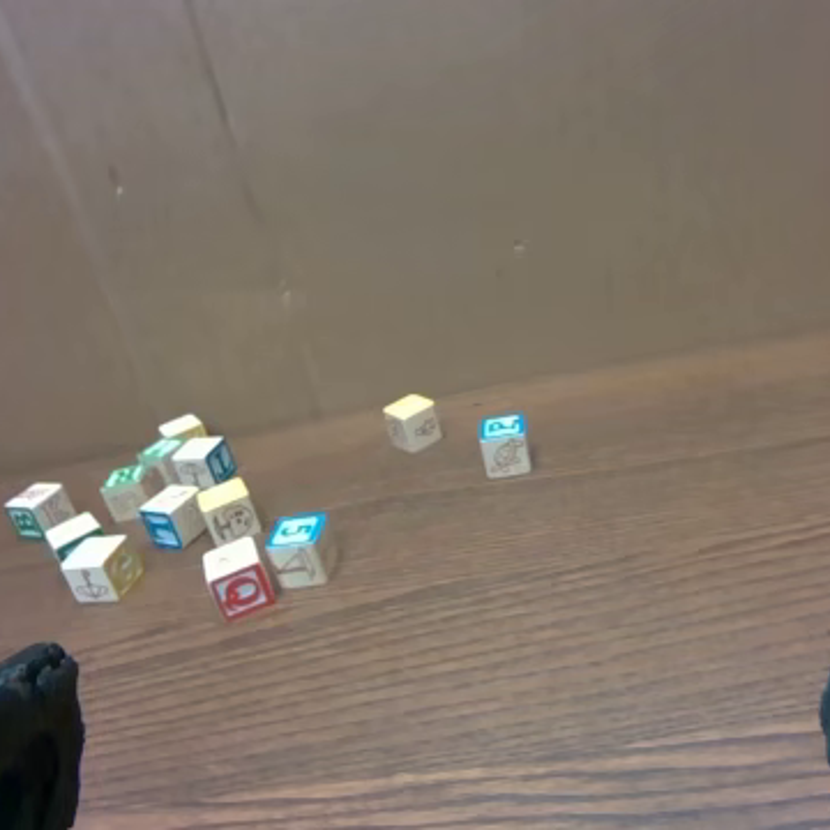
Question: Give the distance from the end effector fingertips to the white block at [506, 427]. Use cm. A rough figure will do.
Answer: 39 cm

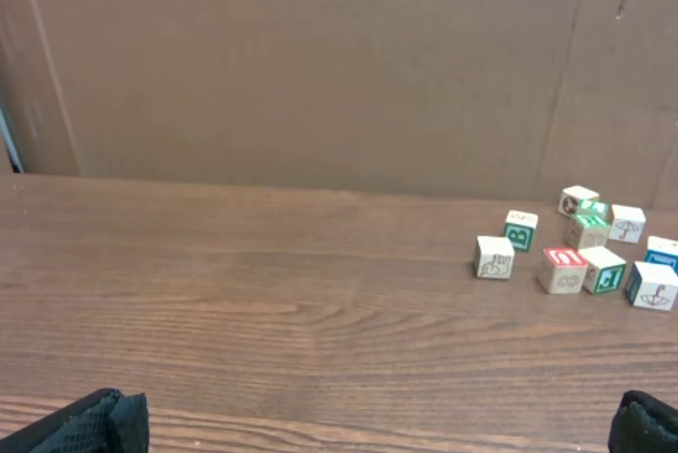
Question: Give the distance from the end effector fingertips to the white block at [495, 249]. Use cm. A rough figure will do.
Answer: 36 cm

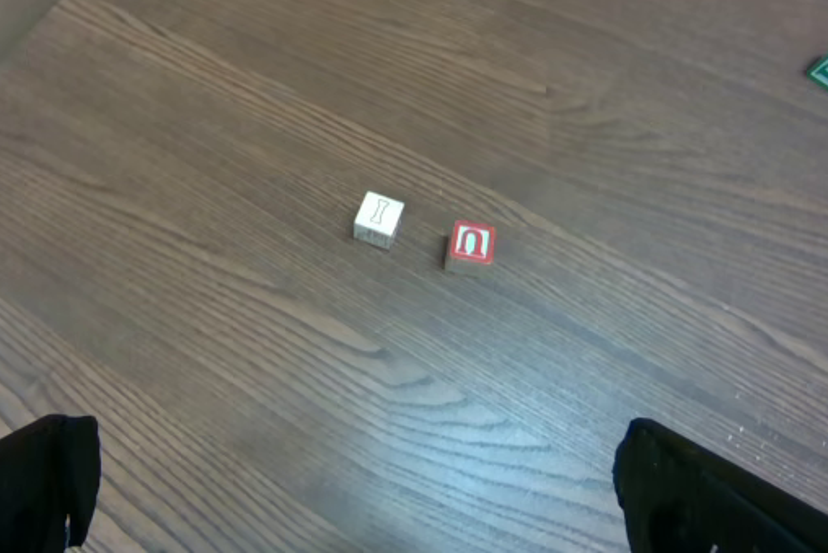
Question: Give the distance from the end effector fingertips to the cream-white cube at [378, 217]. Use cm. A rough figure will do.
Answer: 31 cm

